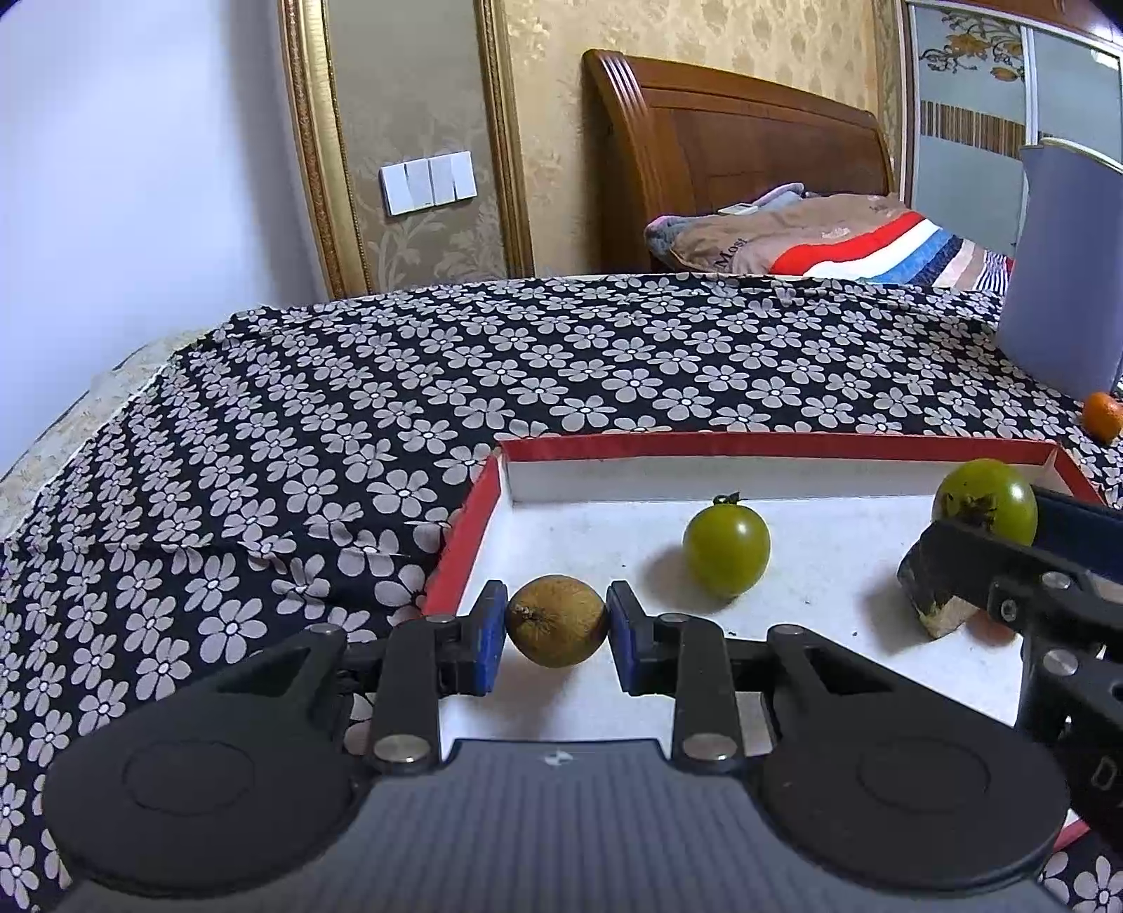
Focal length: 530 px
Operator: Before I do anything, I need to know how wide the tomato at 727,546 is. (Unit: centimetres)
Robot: That'd be about 3.3 centimetres.
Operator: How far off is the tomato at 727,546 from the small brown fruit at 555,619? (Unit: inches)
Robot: Roughly 3.1 inches in a straight line.
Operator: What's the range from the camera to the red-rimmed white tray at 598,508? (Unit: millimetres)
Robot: Estimated at 239 millimetres.
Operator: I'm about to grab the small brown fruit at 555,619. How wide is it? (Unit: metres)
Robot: About 0.028 metres across.
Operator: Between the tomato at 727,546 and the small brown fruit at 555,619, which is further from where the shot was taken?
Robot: The tomato is the farther one.
